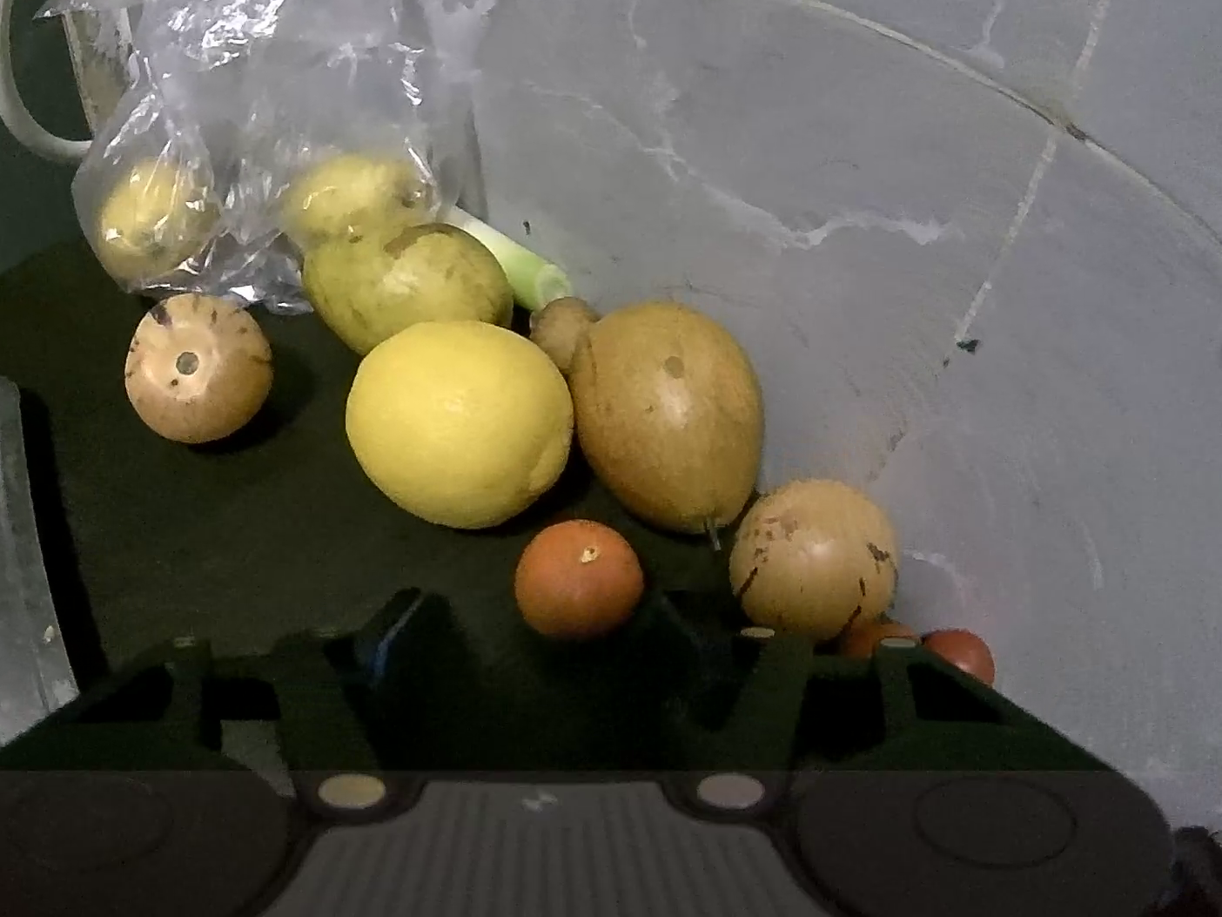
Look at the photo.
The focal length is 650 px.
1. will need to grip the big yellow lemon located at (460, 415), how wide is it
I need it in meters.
approx. 0.059m
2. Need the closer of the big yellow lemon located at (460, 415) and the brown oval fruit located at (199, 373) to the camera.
the big yellow lemon
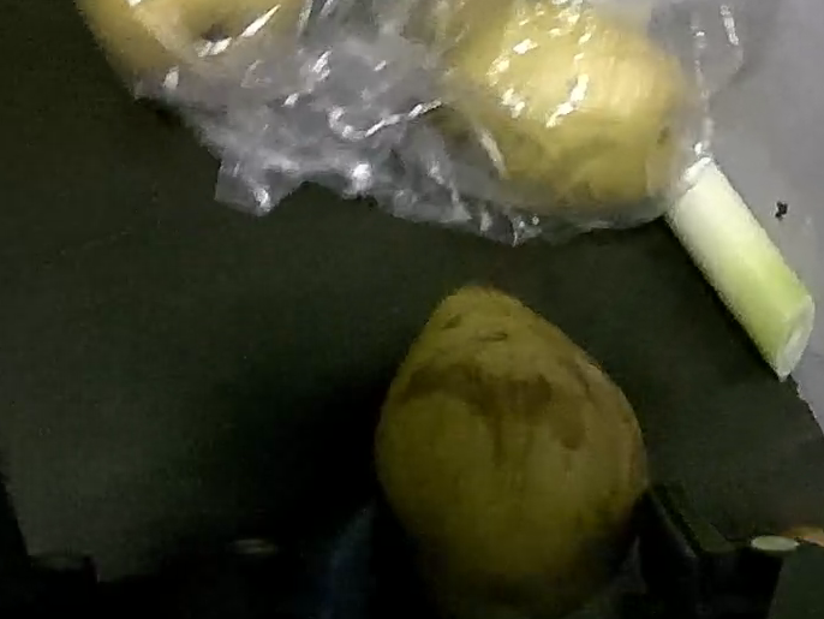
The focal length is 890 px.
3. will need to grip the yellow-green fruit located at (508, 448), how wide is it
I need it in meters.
approx. 0.045m
